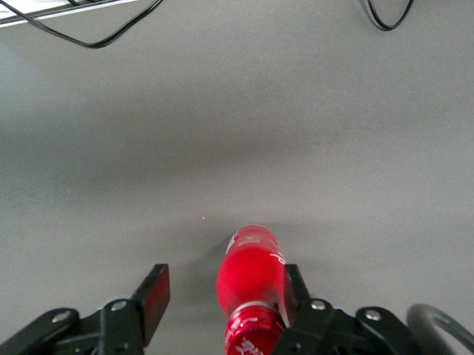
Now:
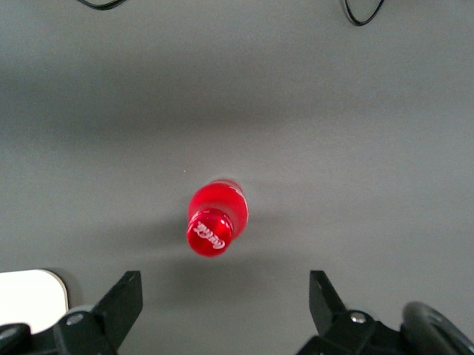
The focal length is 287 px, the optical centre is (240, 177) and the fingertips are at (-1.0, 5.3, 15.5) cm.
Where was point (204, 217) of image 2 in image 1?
[246, 327]
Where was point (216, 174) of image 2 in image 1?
[241, 218]
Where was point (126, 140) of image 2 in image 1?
[135, 188]
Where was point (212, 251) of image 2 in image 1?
out of view
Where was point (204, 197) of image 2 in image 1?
[238, 278]
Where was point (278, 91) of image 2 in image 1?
[302, 115]
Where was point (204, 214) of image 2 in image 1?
[244, 322]
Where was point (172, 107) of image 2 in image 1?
[183, 146]
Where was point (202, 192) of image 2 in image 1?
[233, 265]
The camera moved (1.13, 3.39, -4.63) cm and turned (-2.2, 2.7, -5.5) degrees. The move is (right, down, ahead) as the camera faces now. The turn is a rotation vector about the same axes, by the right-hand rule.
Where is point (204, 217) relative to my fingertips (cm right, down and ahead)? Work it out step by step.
Same point in image 1: (246, 327)
Lens distortion: small
With the camera's turn undone = (246, 327) rotated by (2.2, -2.7, 5.5) degrees = (219, 313)
Shift in y = 313 - 217 = 96 px
Pixels from centre = 313 - 177 = 136 px
Depth = (focal length * move down - pixels from centre * move ahead) / shift = (287 * 3.39 - 136 * (-4.63)) / 96 = (972.93 - (-629.68)) / 96 = 1602.61 / 96 = 16.7 cm
Right of the camera = (x - centre x) * depth / focal length = (204 - 240) * 16.7 / 287 = -2.1 cm
Down from the camera = (y - centre y) * depth / focal length = (217 - 177) * 16.7 / 287 = 2.3 cm
From the fingertips = (right, down, depth) - fingertips = (-2.1, 2.3, 16.7) - (-1.0, 5.3, 15.5) = (-1.1, -3.0, 1.2) cm
Would closing now pinch that exact spot? no
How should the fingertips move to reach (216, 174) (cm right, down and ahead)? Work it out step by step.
Same point in image 1: (241, 218)
Lens distortion: small
With the camera's turn undone = (241, 218) rotated by (2.2, -2.7, 5.5) degrees = (224, 206)
Shift in y = 206 - 174 = 32 px
Pixels from centre = 206 - 177 = 29 px
Depth = (focal length * move down - pixels from centre * move ahead) / shift = (287 * 3.39 - 29 * (-4.63)) / 32 = (972.93 - (-134.27)) / 32 = 1107.2 / 32 = 34.6 cm
Right of the camera = (x - centre x) * depth / focal length = (216 - 240) * 34.6 / 287 = -2.9 cm
Down from the camera = (y - centre y) * depth / focal length = (174 - 177) * 34.6 / 287 = -0.4 cm
From the fingertips = (right, down, depth) - fingertips = (-2.9, -0.4, 34.6) - (-1.0, 5.3, 15.5) = (-1.9, -5.7, 19.1) cm
Would closing now pinch that exact spot? no
